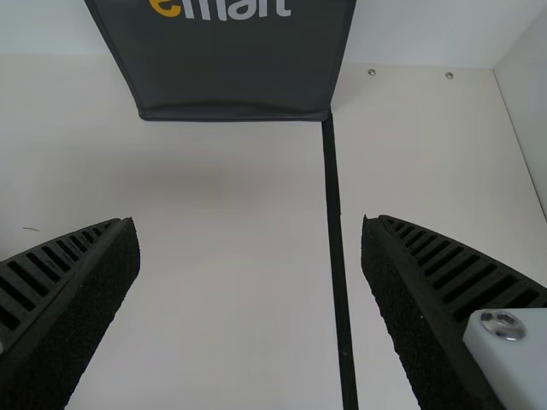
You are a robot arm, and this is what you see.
The spot at column 107, row 60 appears at a camera distance of 0.573 metres.
Of the spot at column 104, row 342 and the spot at column 319, row 213, the more distant from the viewpoint is the spot at column 319, row 213.
Seen from the camera, the spot at column 418, row 35 lies at a depth of 0.540 metres.
The spot at column 194, row 161 is at a depth of 0.496 metres.
